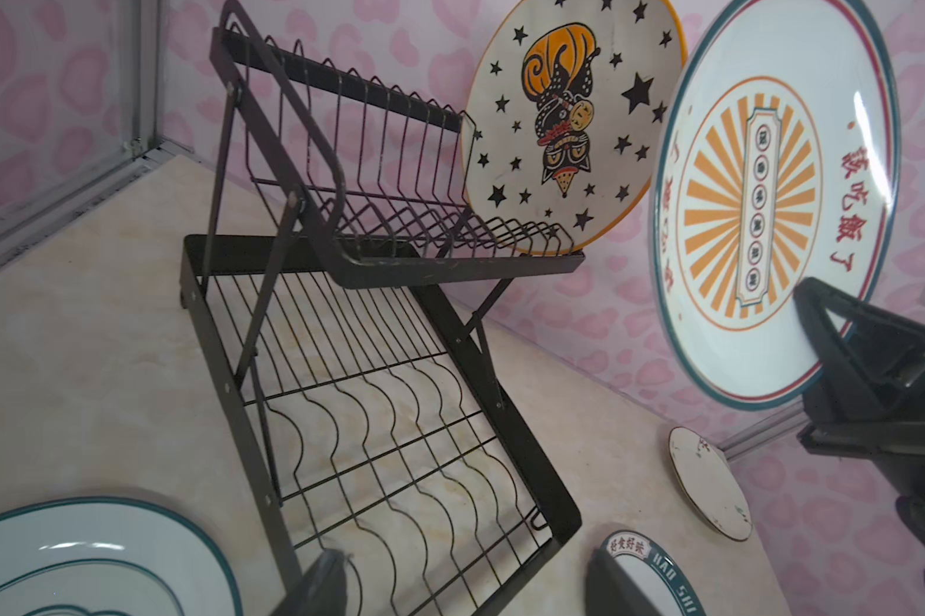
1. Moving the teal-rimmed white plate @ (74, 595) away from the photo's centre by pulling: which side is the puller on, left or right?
Left.
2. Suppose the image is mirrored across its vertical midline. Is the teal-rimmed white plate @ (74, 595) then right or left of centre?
Right.
